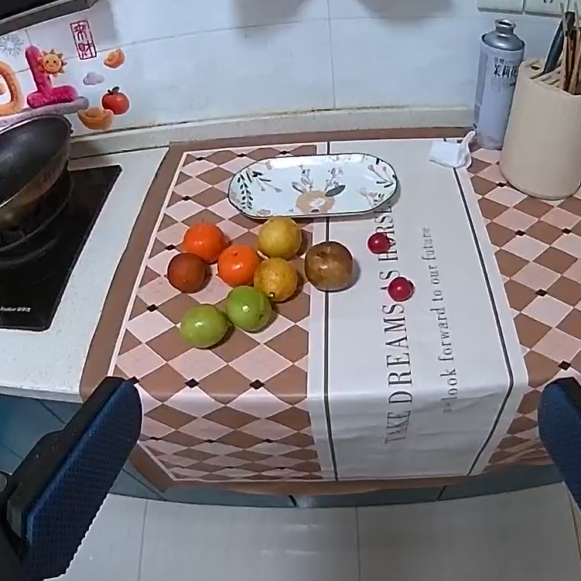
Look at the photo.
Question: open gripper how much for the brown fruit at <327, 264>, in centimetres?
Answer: ~6.5 centimetres.

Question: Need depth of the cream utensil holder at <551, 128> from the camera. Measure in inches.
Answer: ~26.6 inches.

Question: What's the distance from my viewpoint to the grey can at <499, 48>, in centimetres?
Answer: ~73.2 centimetres.

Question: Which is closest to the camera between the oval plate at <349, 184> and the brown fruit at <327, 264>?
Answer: The brown fruit.

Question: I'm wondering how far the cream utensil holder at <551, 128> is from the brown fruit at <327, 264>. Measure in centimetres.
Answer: ~40.4 centimetres.

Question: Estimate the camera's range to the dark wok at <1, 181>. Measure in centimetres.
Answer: ~76.6 centimetres.

